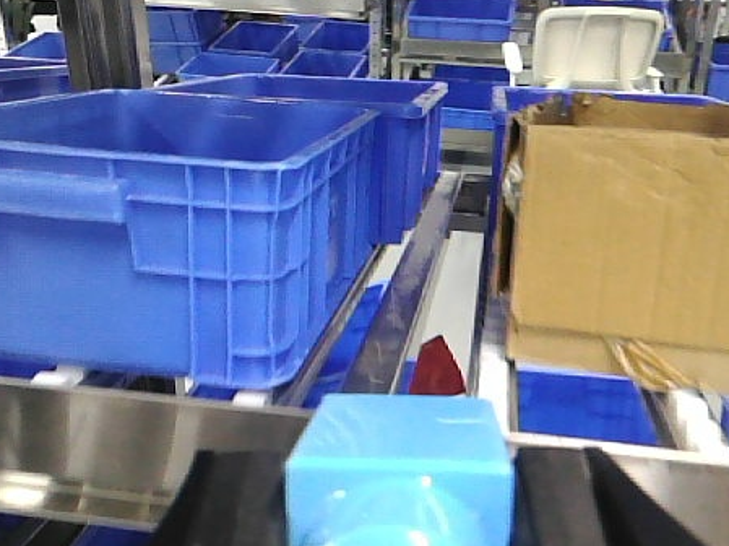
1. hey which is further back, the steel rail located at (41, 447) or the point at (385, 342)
The point at (385, 342)
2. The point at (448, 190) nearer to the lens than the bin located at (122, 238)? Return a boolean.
False
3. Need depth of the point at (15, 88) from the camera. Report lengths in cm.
113.7 cm
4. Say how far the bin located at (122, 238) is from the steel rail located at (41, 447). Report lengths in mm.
144 mm
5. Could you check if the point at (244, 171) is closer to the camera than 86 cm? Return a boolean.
True
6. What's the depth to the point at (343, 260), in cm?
74.3 cm
